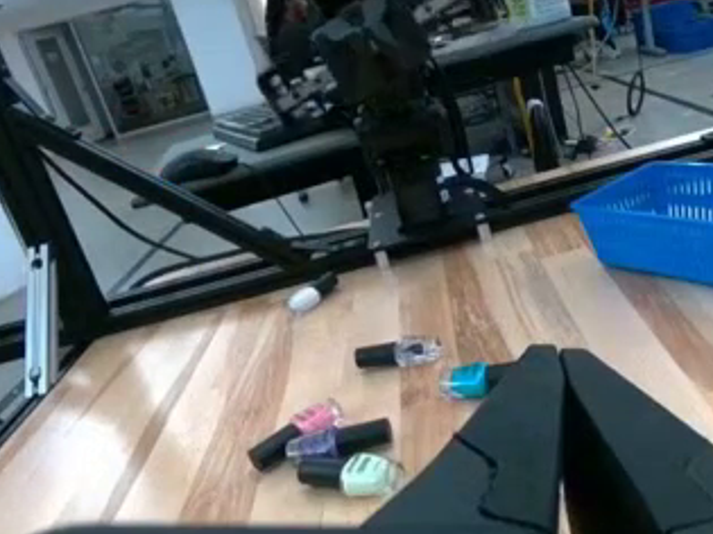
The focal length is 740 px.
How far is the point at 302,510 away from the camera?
0.42 meters

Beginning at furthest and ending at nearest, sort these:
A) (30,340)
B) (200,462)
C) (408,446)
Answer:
(30,340)
(200,462)
(408,446)

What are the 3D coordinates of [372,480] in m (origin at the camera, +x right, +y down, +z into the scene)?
(0.010, 0.116, 0.404)

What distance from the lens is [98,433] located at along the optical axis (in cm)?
59.0

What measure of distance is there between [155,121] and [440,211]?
4531 millimetres

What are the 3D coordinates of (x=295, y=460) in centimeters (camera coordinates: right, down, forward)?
(-3.3, 11.4, 45.0)

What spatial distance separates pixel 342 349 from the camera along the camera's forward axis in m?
0.60

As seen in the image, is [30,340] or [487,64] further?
[487,64]

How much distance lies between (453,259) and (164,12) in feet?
15.09

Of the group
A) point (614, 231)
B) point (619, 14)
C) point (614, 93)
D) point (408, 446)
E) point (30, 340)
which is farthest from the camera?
point (619, 14)

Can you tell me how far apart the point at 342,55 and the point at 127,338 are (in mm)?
384

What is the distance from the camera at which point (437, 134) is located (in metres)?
0.72

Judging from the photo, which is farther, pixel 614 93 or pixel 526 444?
pixel 614 93

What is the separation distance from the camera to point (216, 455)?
501mm

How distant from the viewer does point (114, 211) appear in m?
0.87

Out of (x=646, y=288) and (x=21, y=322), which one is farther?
(x=21, y=322)

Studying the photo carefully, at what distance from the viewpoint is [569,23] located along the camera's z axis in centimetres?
116.3

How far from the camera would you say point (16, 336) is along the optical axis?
0.83m

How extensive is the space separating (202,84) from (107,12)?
675 mm

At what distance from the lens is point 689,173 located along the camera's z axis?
1.911 feet

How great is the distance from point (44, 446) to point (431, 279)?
1.091ft

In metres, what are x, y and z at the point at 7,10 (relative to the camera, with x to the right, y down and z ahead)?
(-2.007, -1.517, 4.695)

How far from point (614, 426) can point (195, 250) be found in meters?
0.87
